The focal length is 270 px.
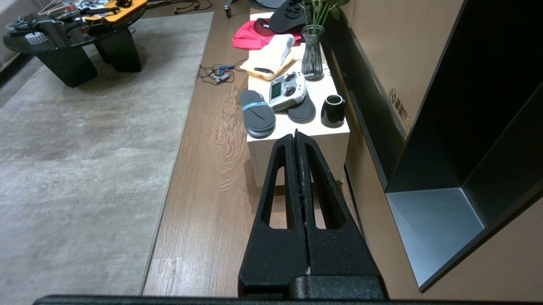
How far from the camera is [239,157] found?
1.478 metres

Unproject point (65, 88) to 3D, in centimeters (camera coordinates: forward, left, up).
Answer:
(208.9, 156.9, 46.1)

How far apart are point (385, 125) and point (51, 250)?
147.8 cm

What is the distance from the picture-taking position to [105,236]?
4.026 ft

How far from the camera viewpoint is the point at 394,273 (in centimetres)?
80.4

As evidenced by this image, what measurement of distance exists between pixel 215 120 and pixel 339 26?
2.889 feet

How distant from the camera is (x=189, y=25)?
8.690ft

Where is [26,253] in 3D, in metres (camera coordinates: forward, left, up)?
(1.202, 1.085, -0.472)

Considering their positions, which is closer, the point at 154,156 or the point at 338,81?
the point at 338,81

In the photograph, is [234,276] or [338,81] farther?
[338,81]

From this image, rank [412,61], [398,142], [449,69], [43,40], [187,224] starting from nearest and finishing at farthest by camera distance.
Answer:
[449,69] < [412,61] < [398,142] < [187,224] < [43,40]

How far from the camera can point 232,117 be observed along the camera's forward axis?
1.706 m

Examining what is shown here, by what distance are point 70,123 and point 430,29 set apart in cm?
206.0

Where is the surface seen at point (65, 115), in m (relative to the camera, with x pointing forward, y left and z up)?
(1.864, 1.401, 0.228)

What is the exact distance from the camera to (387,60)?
0.793 meters

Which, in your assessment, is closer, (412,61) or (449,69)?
(449,69)

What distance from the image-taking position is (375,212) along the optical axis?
94.2cm

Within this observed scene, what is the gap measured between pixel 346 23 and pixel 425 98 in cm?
68.1

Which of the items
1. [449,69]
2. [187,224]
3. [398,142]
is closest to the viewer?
[449,69]

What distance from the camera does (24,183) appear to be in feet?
4.841

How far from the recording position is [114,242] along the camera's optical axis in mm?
1204

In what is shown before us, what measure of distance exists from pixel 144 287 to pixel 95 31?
157.7 cm

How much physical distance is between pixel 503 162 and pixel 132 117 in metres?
1.865
